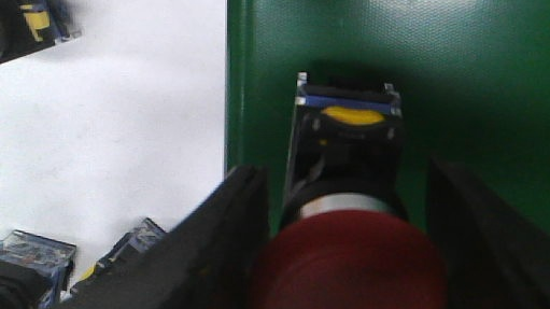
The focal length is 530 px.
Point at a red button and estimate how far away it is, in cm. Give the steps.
Pixel: (342, 280)
Edges: (251, 285), (446, 285)
Size in the image = 446 - 251 = 195 px
Real size ≈ 3.7 cm
Depth = focal length × real size / size in the image = 530 × 3.7 / 195 = 10.1 cm
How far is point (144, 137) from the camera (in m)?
0.260
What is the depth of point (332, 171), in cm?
12.7
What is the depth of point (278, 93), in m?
0.182
